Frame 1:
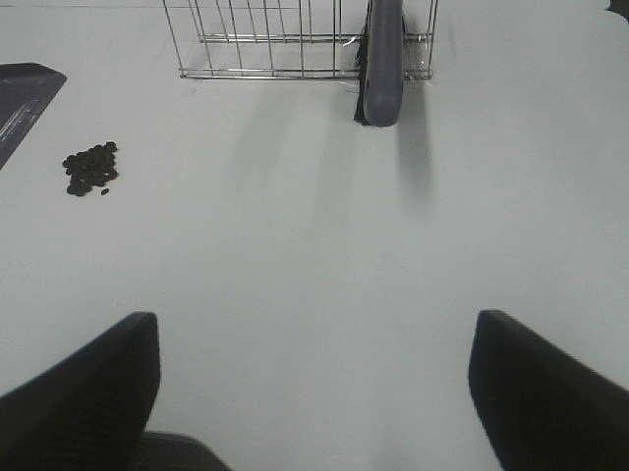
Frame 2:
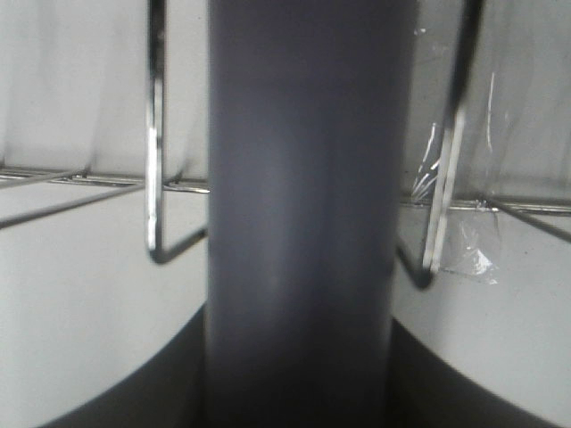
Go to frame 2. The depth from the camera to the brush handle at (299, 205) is 3 inches.
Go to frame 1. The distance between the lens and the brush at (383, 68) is 14 inches.
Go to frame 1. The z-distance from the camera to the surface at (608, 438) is 3 inches.
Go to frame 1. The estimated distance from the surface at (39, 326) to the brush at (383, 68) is 13 inches.
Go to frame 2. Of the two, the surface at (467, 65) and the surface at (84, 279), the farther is the surface at (84, 279).
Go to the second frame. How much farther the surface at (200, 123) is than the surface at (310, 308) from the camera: 4 inches.
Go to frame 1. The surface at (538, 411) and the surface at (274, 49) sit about 24 inches from each other.
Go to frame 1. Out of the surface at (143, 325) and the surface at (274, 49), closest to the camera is the surface at (143, 325).
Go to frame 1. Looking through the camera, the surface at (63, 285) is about 16 inches away.
